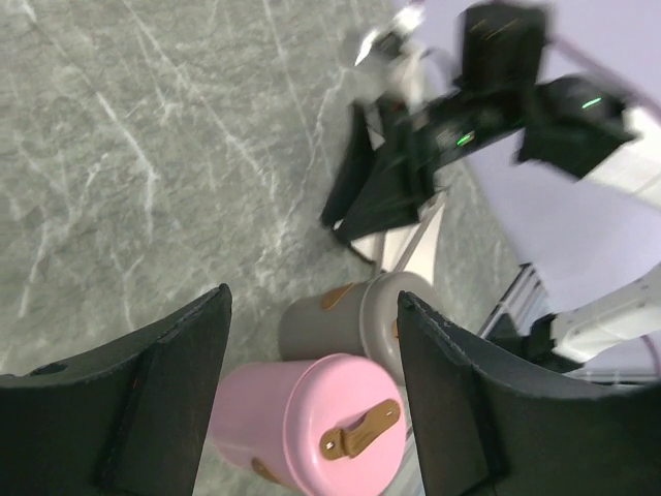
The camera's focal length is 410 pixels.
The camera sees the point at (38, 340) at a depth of 32.7 cm.
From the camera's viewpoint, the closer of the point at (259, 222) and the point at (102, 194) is the point at (102, 194).
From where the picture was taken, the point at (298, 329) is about 44.0 cm away.
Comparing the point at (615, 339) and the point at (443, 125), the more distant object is the point at (615, 339).
